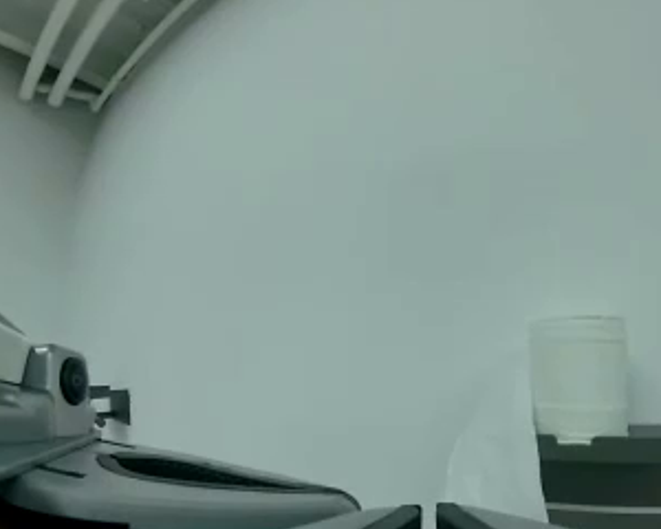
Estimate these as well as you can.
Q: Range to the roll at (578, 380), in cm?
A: The camera is separated from the roll at (578, 380) by 19.4 cm.
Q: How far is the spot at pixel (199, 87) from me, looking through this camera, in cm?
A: From the viewpoint of this photo, the spot at pixel (199, 87) is 102.1 cm away.
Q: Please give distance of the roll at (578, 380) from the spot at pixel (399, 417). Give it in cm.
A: A string stretched from the roll at (578, 380) to the spot at pixel (399, 417) would measure 22.6 cm.
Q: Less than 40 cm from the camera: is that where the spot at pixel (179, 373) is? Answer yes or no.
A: No.
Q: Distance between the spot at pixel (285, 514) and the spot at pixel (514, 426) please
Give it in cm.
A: The real-world distance between the spot at pixel (285, 514) and the spot at pixel (514, 426) is approximately 21.4 cm.
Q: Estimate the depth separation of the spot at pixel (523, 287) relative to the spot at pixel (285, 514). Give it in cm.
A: In this image, the spot at pixel (523, 287) is behind the spot at pixel (285, 514) by roughly 23.6 cm.
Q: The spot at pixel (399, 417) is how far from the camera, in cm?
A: The photo places the spot at pixel (399, 417) at a depth of 36.5 cm.
